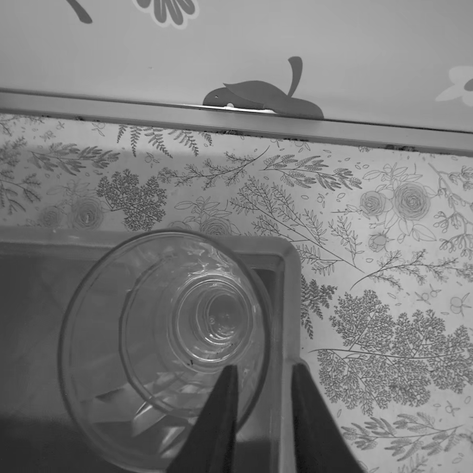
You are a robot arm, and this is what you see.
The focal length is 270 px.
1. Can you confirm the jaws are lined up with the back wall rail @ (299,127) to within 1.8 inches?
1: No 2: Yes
1
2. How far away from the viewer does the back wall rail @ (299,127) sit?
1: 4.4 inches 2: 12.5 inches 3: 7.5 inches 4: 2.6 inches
2
